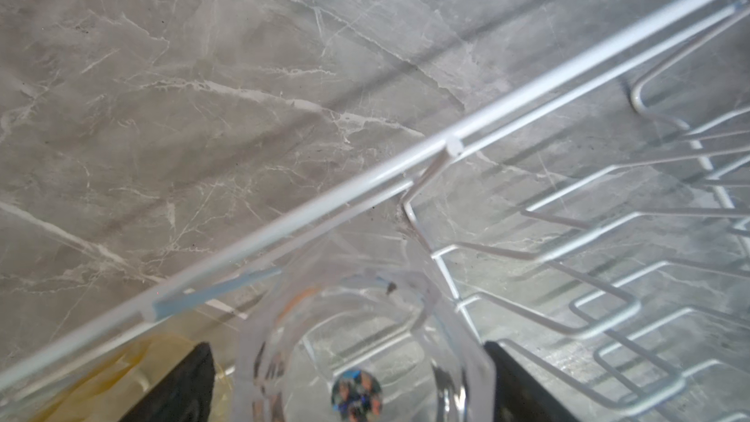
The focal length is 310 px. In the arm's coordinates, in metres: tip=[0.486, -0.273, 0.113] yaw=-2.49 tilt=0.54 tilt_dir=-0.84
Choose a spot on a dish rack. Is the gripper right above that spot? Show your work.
Dish rack: at (616, 329)
Going straight down, the gripper lands at: (351, 287)
Offset right in the picture ≈ 0.154 m
Offset up in the picture ≈ -0.021 m
Picture right, in the arm's axes = (cos(yaw), sin(yaw)) = (cos(-2.49), sin(-2.49)) = (-0.795, -0.606)
Picture up, in the arm's axes = (-sin(yaw), cos(yaw)) = (0.606, -0.795)
Move = offset right × picture right + offset up × picture up = 0.154 × (-0.795, -0.606) + (-0.021) × (0.606, -0.795) = (-0.135, -0.077) m
New position = tip + move = (0.486, -0.273) + (-0.135, -0.077) = (0.351, -0.350) m
Length of the move = √((-0.135)² + (-0.077)²) = 0.155 m
Lined up (within 0.02 m)? 0.155 ≥ 0.02, so no
